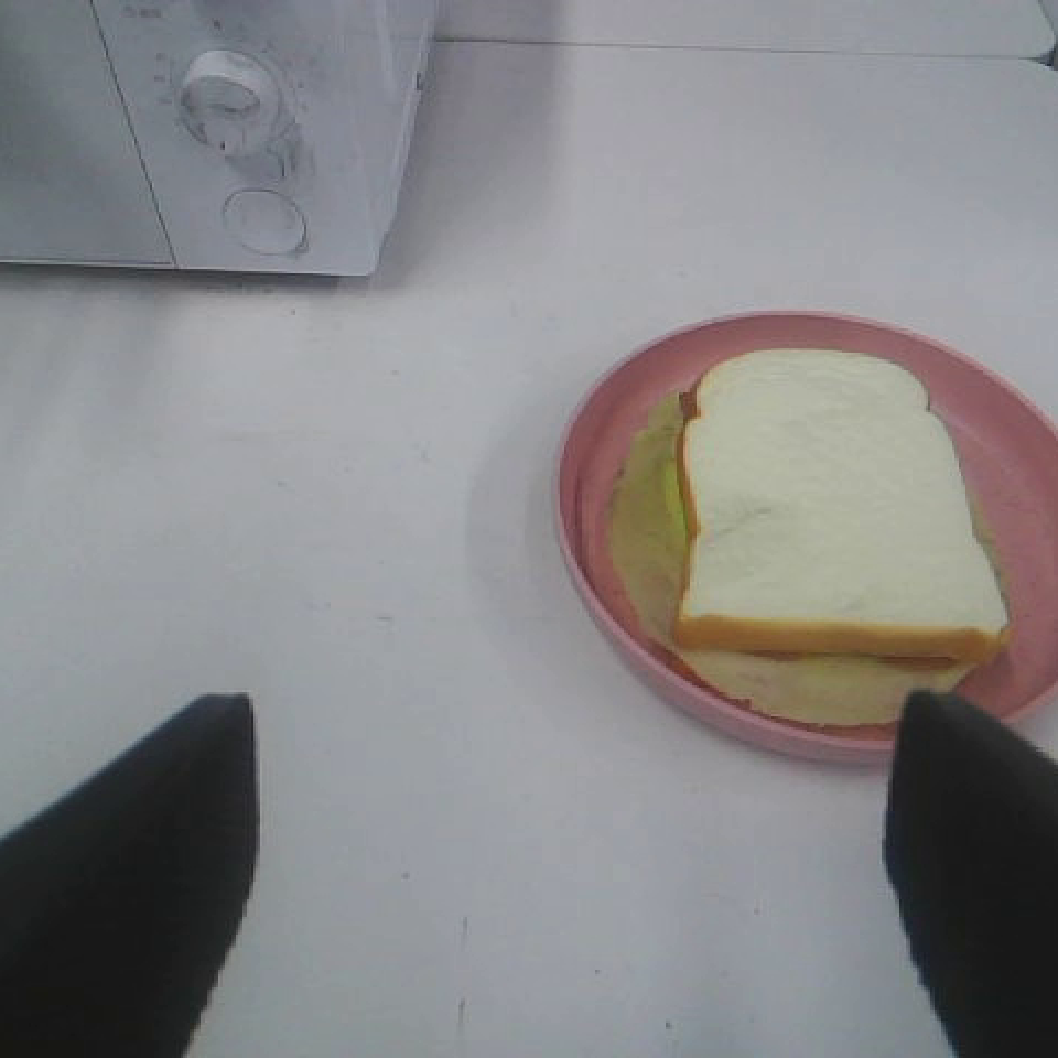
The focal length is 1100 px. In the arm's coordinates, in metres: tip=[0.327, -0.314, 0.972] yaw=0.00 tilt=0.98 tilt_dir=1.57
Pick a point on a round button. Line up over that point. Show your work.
Round button: pixel (261, 219)
Where the gripper would land: below the picture
Gap right in the picture ≈ -0.131 m
Gap up in the picture ≈ 0.340 m
Picture right, in the arm's axes = (cos(yaw), sin(yaw)) = (cos(0.00), sin(0.00)) = (1.000, 0.000)
Picture up, in the arm's axes = (-sin(yaw), cos(yaw)) = (0.000, 1.000)
Move = gap right · picture right + gap up · picture up = -0.131 · (1.000, 0.000) + 0.340 · (0.000, 1.000) = (-0.131, 0.340) m
New position = tip + move = (0.327, -0.314) + (-0.131, 0.340) = (0.196, 0.026) m
Distance to move = √((-0.131)² + 0.340²) = 0.364 m
Lined up to begin with (within 0.02 m)? 0.364 ≥ 0.02, so no
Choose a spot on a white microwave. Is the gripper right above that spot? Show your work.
White microwave: pixel (144, 133)
Where the gripper would land: below the picture
Gap right in the picture ≈ -0.172 m
Gap up in the picture ≈ 0.344 m
Picture right, in the arm's axes = (cos(yaw), sin(yaw)) = (cos(0.00), sin(0.00)) = (1.000, 0.000)
Picture up, in the arm's axes = (-sin(yaw), cos(yaw)) = (0.000, 1.000)
Move = gap right · picture right + gap up · picture up = -0.172 · (1.000, 0.000) + 0.344 · (0.000, 1.000) = (-0.172, 0.344) m
New position = tip + move = (0.327, -0.314) + (-0.172, 0.344) = (0.155, 0.030) m
Distance to move = √((-0.172)² + 0.344²) = 0.385 m
Lined up (within 0.02 m)? 0.385 ≥ 0.02, so no
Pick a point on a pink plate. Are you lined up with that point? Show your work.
Pink plate: pixel (1026, 474)
Where the gripper would land: below the picture
Gap right in the picture ≈ 0.195 m
Gap up in the picture ≈ 0.224 m
Picture right, in the arm's axes = (cos(yaw), sin(yaw)) = (cos(0.00), sin(0.00)) = (1.000, 0.000)
Picture up, in the arm's axes = (-sin(yaw), cos(yaw)) = (0.000, 1.000)
Move = gap right · picture right + gap up · picture up = 0.195 · (1.000, 0.000) + 0.224 · (0.000, 1.000) = (0.195, 0.224) m
New position = tip + move = (0.327, -0.314) + (0.195, 0.224) = (0.522, -0.090) m
Distance to move = √(0.195² + 0.224²) = 0.297 m
Lined up (within 0.02 m)? 0.297 ≥ 0.02, so no
